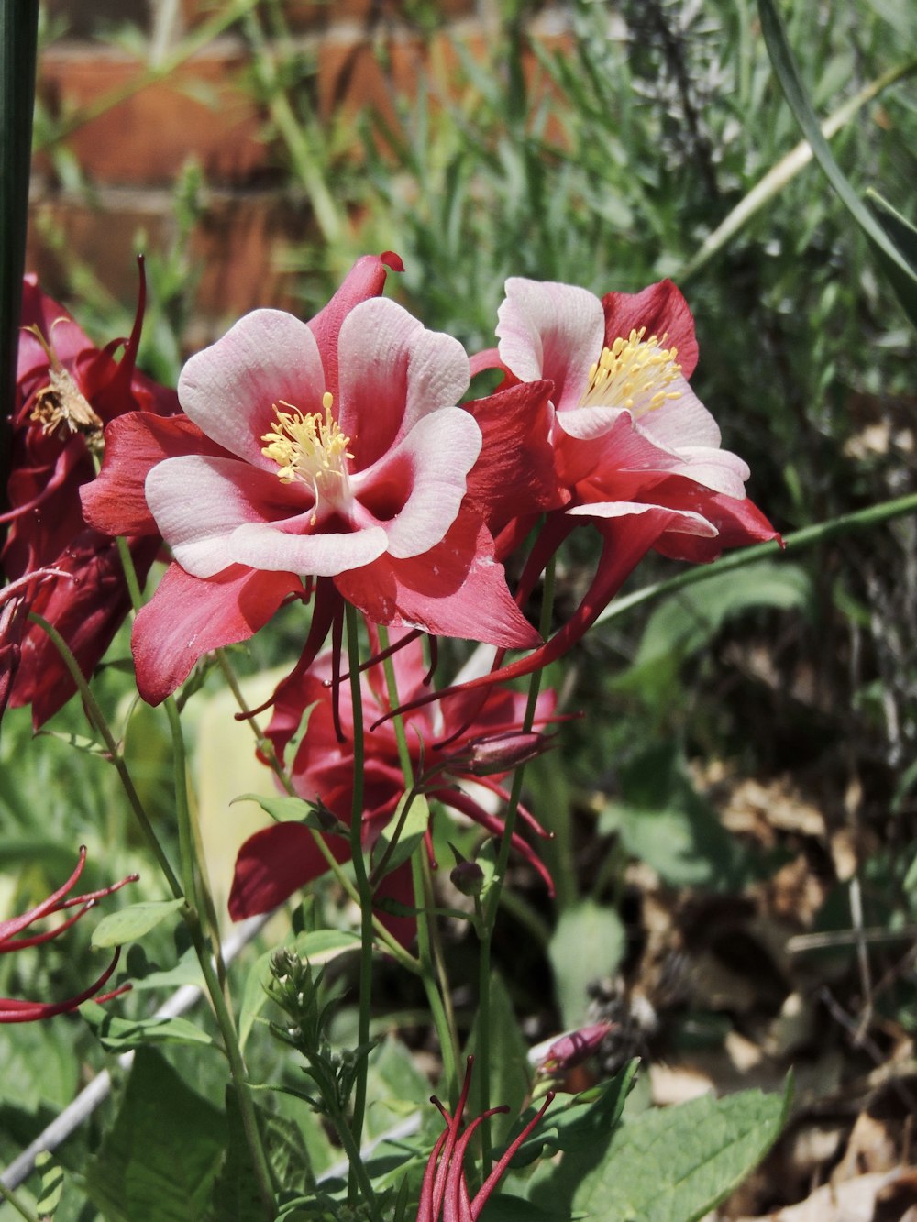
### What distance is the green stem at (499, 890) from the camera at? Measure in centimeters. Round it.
About 30cm

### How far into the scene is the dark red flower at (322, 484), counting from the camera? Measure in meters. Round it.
About 0.29m

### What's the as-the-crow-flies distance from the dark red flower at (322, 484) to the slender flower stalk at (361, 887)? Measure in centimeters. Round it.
About 6cm

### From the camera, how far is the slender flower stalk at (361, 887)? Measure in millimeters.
About 285mm

